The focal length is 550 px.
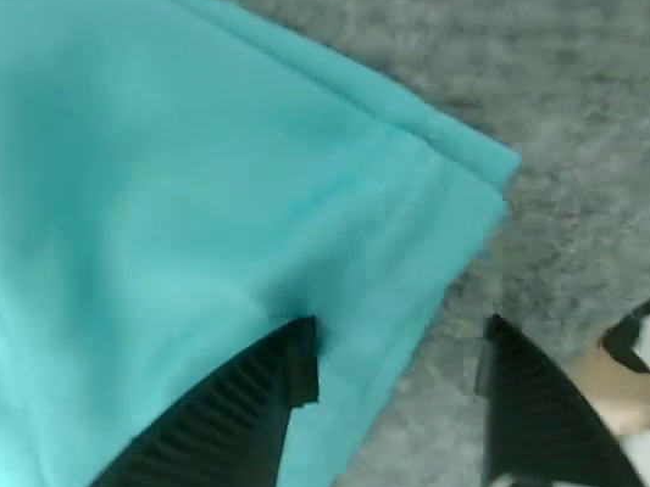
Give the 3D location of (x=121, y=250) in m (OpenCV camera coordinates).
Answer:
(-0.044, 0.001, 0.121)

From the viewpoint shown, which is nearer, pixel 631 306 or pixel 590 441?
pixel 590 441

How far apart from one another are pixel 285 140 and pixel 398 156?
0.023 m

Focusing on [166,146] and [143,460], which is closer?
[143,460]

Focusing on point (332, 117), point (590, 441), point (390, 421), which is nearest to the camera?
point (590, 441)

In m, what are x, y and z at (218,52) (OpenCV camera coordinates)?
(-0.020, -0.036, 0.105)

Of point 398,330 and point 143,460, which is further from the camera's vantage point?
point 398,330

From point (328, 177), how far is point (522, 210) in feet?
0.136

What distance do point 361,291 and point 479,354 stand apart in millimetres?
33

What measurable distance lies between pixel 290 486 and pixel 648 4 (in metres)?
0.133

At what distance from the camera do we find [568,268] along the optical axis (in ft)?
0.391

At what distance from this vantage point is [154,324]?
0.122 meters

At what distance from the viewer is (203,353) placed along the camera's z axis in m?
0.124

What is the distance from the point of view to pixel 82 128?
0.372 ft

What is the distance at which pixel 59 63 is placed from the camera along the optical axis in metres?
0.108

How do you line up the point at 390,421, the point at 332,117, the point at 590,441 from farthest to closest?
1. the point at 390,421
2. the point at 332,117
3. the point at 590,441

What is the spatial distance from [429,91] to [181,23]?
1.91 inches

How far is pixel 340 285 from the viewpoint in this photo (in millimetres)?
124

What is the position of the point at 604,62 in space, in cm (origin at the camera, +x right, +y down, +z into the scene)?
(5.3, -3.4, 10.3)

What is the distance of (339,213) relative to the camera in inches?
4.57

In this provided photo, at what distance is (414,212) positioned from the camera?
11.6cm

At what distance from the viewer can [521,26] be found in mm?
101
